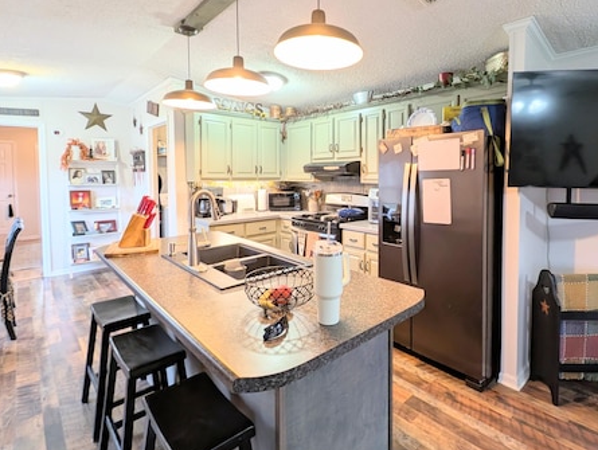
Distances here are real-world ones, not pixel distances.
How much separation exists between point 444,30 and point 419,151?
812 millimetres

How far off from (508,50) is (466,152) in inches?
29.9

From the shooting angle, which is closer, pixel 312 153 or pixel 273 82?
pixel 273 82

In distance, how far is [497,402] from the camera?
7.21 ft

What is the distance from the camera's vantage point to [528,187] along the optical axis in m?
2.11

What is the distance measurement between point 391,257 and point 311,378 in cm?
165

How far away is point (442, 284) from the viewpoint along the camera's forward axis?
7.88 feet

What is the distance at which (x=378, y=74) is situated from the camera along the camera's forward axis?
302cm

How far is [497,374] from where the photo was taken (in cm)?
239

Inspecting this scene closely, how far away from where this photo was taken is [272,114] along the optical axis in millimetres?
4542

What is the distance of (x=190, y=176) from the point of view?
13.3 ft

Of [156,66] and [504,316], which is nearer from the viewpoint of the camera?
[504,316]

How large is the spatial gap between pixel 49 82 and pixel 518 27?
4.58 meters

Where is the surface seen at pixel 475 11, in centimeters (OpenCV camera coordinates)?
(104, -126, 184)

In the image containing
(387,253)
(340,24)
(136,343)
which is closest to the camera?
(136,343)

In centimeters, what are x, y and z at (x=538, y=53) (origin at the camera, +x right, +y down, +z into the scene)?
(159, -114, 205)

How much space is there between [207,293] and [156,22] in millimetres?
1960

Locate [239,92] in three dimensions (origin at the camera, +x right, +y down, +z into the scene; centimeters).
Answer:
(-32, -75, 190)

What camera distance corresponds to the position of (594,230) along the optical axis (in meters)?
2.30

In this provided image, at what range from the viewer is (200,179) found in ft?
13.6

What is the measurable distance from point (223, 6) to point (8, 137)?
7.53 metres

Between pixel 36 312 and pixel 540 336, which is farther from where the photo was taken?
pixel 36 312

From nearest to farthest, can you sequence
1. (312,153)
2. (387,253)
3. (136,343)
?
(136,343) < (387,253) < (312,153)
